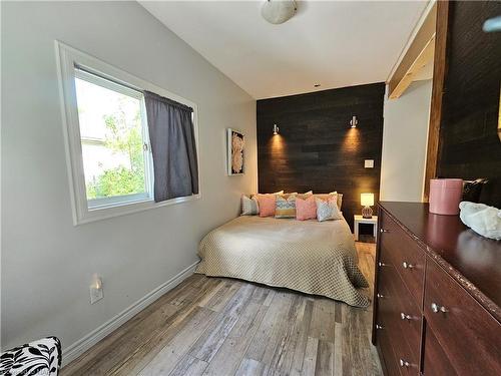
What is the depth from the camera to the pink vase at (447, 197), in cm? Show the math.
Edges: (445, 178), (445, 215)
Actual span across the view ≈ 16.7 cm
Span in pixels = 215 - 178 = 37 px
Focal length ≈ 210 px
Distance = focal length * actual span / span in pixels = 210 * 16.7 / 37 = 94.8 cm
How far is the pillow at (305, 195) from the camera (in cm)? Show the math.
Edges: (296, 197), (312, 193)
Actual span across the view ≈ 27.0 cm
Span in pixels = sqrt((312 - 296)^2 + (197 - 193)^2) = 16 px
Distance = focal length * actual span / span in pixels = 210 * 27.0 / 16 = 354.4 cm
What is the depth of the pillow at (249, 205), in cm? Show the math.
Edges: (249, 195), (249, 215)
Actual span across the view ≈ 32.2 cm
Span in pixels = 215 - 195 = 20 px
Distance = focal length * actual span / span in pixels = 210 * 32.2 / 20 = 338.1 cm
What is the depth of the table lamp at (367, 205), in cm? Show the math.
Edges: (367, 192), (367, 218)
Actual span across the view ≈ 41.6 cm
Span in pixels = 218 - 192 = 26 px
Distance = focal length * actual span / span in pixels = 210 * 41.6 / 26 = 336.0 cm
